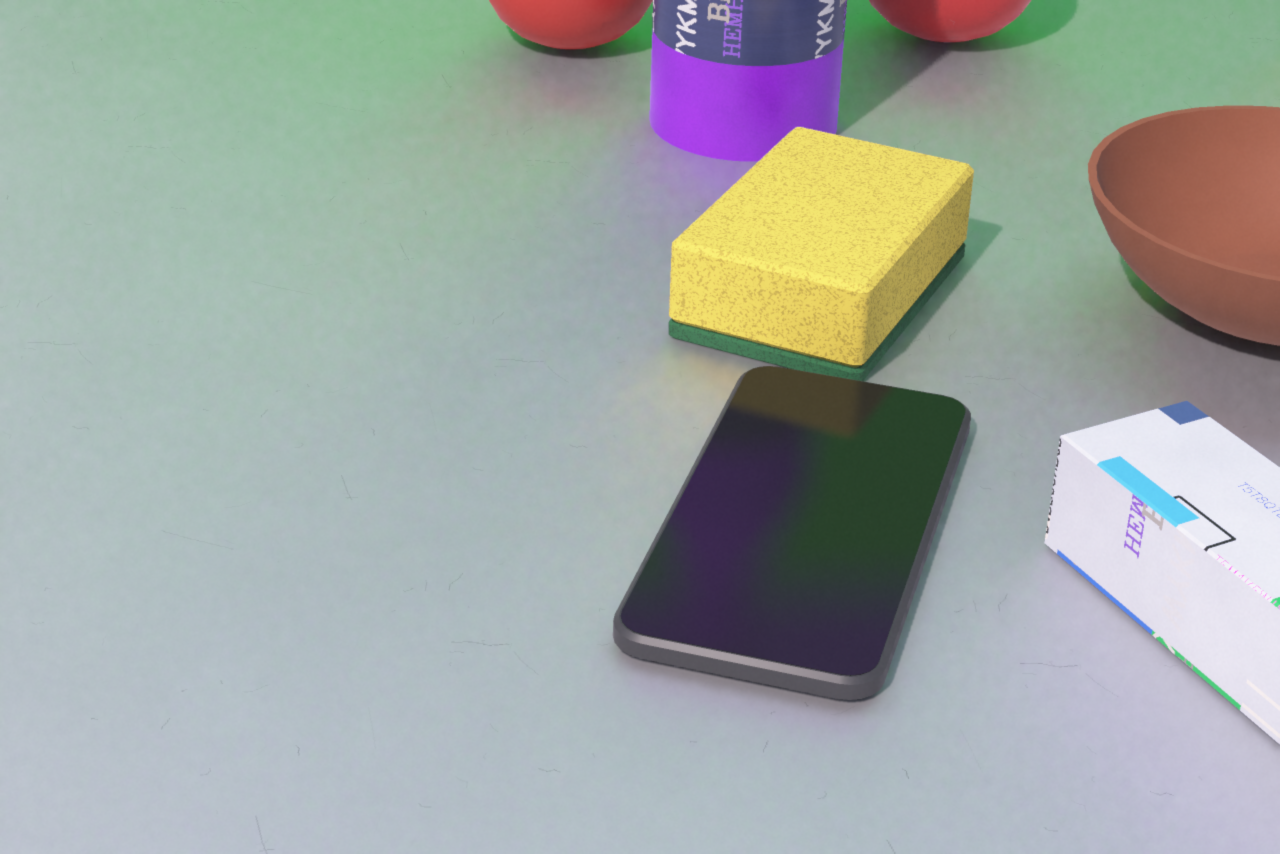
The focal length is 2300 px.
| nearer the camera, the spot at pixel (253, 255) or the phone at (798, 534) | the phone at (798, 534) |
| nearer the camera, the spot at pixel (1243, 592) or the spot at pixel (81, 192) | the spot at pixel (1243, 592) |
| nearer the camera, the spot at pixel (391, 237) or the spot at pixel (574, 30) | the spot at pixel (391, 237) |
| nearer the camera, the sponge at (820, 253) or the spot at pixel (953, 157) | the sponge at (820, 253) |
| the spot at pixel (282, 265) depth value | 81.2 cm |
